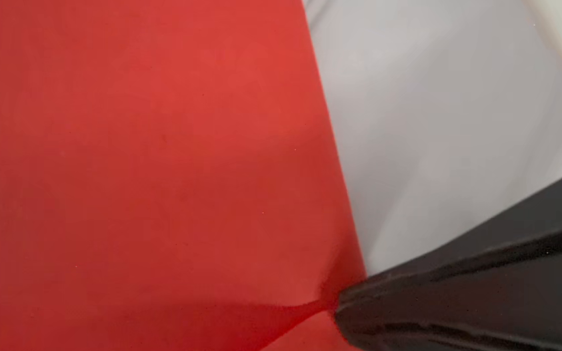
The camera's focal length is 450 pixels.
Input: The surface at (317,238) is how far from the surface at (387,233)? (Unit: cm) Digits only.
Output: 2.4
Input: Estimate the distance from the camera to the surface at (387,233). (Unit: cm) Digits only.
Output: 14.0
Input: What's the range from the camera to the surface at (27,305)? (Unit: cm) Digits only.
Output: 11.1
Input: Depth of the surface at (253,90) from the viewer? (Unit: cm) Digits only.
Output: 13.1
Input: what depth is the surface at (123,105) at
(Unit: cm) Digits only.
Output: 12.0
Input: How far is the surface at (54,113) from me, looking through this camera? (Unit: cm) Digits only.
Output: 11.6
Input: distance camera the surface at (317,238)
(Unit: cm) Digits only.
Output: 13.3
Input: How far back from the lens is the surface at (435,129)? (Unit: cm) Digits only.
Output: 14.8
